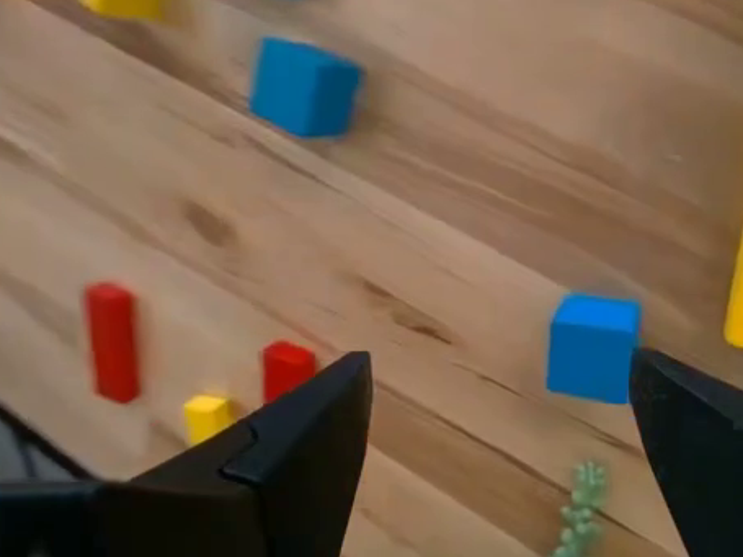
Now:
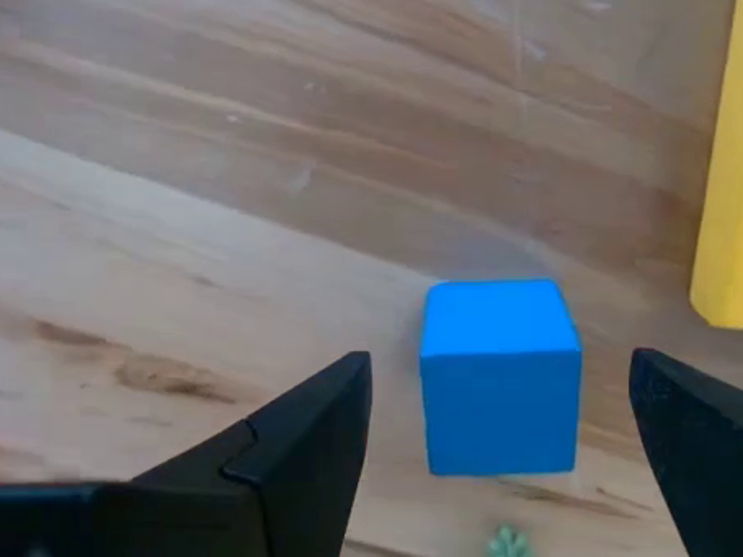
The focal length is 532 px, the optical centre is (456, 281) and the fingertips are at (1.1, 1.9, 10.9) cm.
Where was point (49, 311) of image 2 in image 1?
[372, 275]
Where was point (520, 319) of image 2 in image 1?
[609, 315]
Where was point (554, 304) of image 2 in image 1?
[632, 313]
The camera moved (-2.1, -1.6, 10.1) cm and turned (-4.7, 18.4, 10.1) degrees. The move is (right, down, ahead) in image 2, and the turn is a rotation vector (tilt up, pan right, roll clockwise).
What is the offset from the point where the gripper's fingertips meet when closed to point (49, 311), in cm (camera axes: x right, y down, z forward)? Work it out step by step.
Same point in image 1: (372, 275)
Lens distortion: small
Without the rotation = (372, 275) rotated by (4.7, -18.4, -10.1) degrees = (177, 261)
Shift in x = 177 - 49 = 128 px
Pixels from centre = 177 - 456 = -279 px
Depth = (focal length * move right - pixels from centre * move ahead) / shift = (532 * (-2.1) - (-279) * 10.1) / 128 = (-1117.2 - (-2817.9)) / 128 = 1700.7 / 128 = 13.3 cm
Right of the camera = (x - centre x) * depth / focal length = (49 - 456) * 13.3 / 532 = -10.2 cm
Down from the camera = (y - centre y) * depth / focal length = (311 - 281) * 13.3 / 532 = 0.8 cm
Offset = (right, down, depth) - fingertips = (-10.2, 0.8, 13.3) - (1.1, 1.9, 10.9) = (-11.3, -1.1, 2.4) cm
Between the fingers? no
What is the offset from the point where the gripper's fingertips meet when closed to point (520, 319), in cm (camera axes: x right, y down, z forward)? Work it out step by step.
Same point in image 1: (609, 315)
Lens distortion: small
Without the rotation = (609, 315) rotated by (4.7, -18.4, -10.1) degrees = (434, 259)
Shift in x = 434 - 520 = -86 px
Pixels from centre = 434 - 456 = -22 px
Depth = (focal length * move right - pixels from centre * move ahead) / shift = (532 * (-2.1) - (-22) * 10.1) / (-86) = (-1117.2 - (-222.2)) / (-86) = -895 / (-86) = 10.4 cm
Right of the camera = (x - centre x) * depth / focal length = (520 - 456) * 10.4 / 532 = 1.3 cm
Down from the camera = (y - centre y) * depth / focal length = (319 - 281) * 10.4 / 532 = 0.7 cm
Offset = (right, down, depth) - fingertips = (1.3, 0.7, 10.4) - (1.1, 1.9, 10.9) = (0.2, -1.2, -0.5) cm
Between the fingers? maybe
